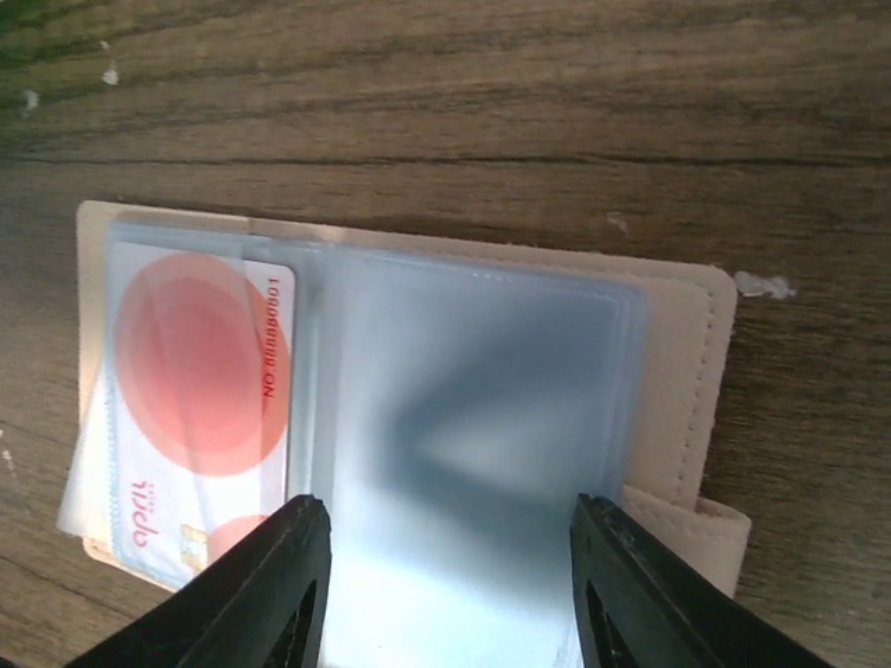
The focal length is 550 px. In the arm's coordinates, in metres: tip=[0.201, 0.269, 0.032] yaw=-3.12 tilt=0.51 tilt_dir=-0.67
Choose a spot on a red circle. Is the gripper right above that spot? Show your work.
Red circle: at (190, 326)
Spot straight below the gripper: (479, 499)
Offset right in the image ~ -0.072 m
Offset up in the image ~ 0.033 m
Image right, in the arm's axes = (cos(yaw), sin(yaw)) = (cos(-3.12), sin(-3.12)) = (-1.000, -0.022)
Image up, in the arm's axes = (-sin(yaw), cos(yaw)) = (0.022, -1.000)
Move = offset right * image right + offset up * image up = -0.072 * (-1.000, -0.022) + 0.033 * (0.022, -1.000) = (0.073, -0.031) m
New position = tip + move = (0.201, 0.269) + (0.073, -0.031) = (0.274, 0.238) m
Distance to move = sqrt(0.073**2 + (-0.031)**2) = 0.079 m
Lined up (within 0.02 m)? 0.079 >= 0.02, so no
